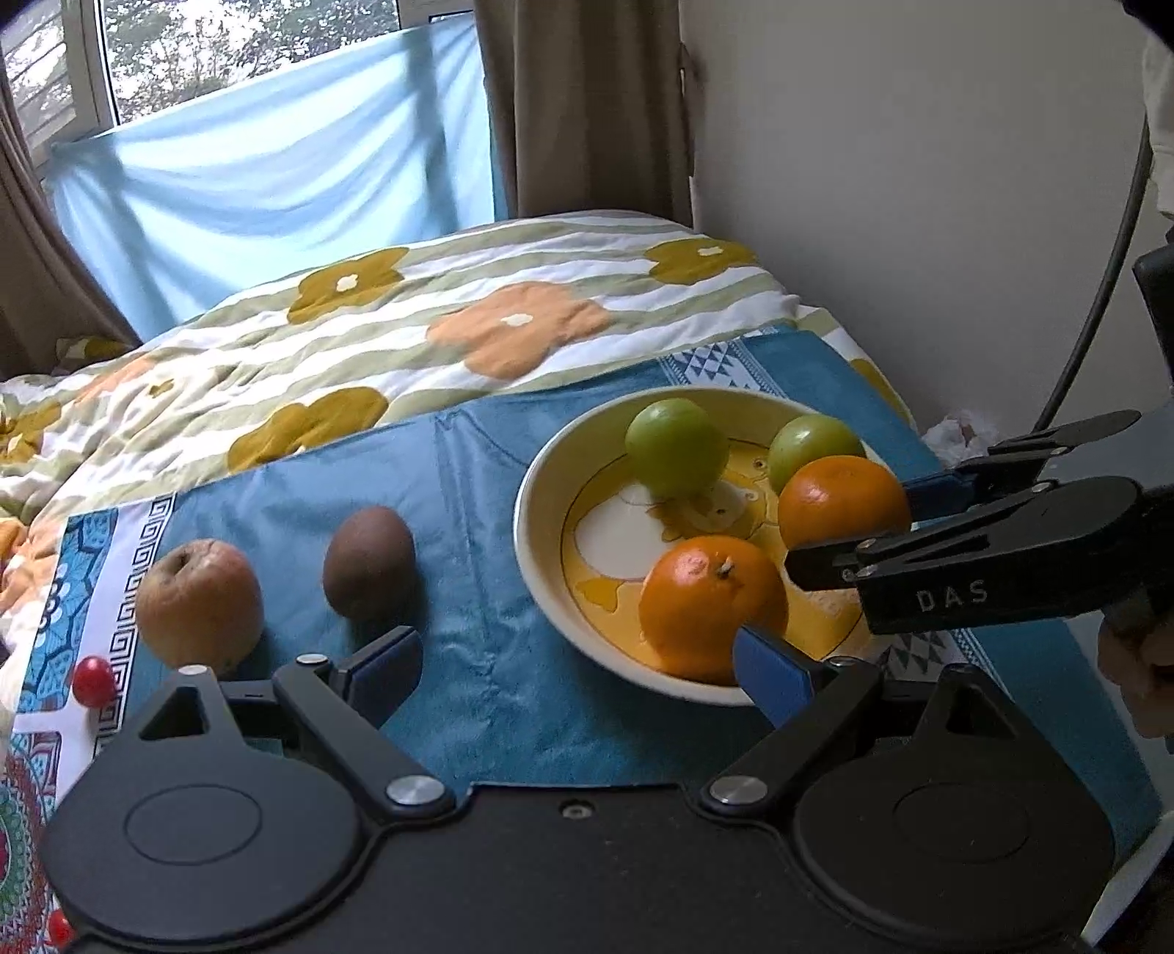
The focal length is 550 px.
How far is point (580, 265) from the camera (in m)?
0.95
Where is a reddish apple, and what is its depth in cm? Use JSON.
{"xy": [197, 602], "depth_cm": 20.5}
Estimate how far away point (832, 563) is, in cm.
18.1
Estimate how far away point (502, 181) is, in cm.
126.3
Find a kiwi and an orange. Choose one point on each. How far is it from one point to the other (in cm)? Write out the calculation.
Kiwi: at (366, 561), depth ≈ 24.3 cm
Orange: at (708, 601), depth ≈ 19.3 cm
Offset in the image plane ≈ 14.7 cm
Depth offset = 24.3 - 19.3 = 5.0 cm
Distance = √(offset in the image plane² + depth offset²) = √(14.7² + 5.0²) = 15.5 cm
